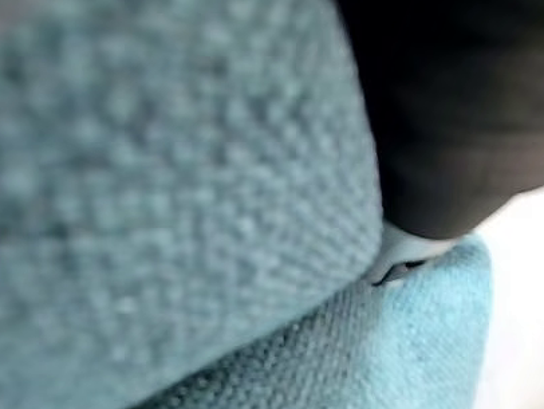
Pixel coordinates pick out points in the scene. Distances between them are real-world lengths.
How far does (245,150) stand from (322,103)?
0.53 inches

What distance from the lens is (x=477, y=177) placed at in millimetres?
63

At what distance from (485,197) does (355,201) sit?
0.022 metres

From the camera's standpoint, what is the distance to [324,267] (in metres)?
0.070

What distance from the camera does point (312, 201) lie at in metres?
0.062

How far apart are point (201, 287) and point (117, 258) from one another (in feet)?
0.041

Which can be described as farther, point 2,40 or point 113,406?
point 113,406

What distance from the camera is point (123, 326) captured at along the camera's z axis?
5.4 cm

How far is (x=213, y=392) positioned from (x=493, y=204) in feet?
0.197

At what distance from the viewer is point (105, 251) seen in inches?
1.95

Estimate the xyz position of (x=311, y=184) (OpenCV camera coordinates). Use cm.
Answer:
(0.6, -0.3, 6.1)

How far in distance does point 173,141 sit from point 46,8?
0.017 metres

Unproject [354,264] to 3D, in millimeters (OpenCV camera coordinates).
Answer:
(15, 11, 74)

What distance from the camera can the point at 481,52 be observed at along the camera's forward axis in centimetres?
5.0

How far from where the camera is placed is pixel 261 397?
7.6 cm

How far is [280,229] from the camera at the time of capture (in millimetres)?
61

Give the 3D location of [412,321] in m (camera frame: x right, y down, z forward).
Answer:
(0.036, 0.030, 0.100)

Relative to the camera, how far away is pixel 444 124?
59 mm

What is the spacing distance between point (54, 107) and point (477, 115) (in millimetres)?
53
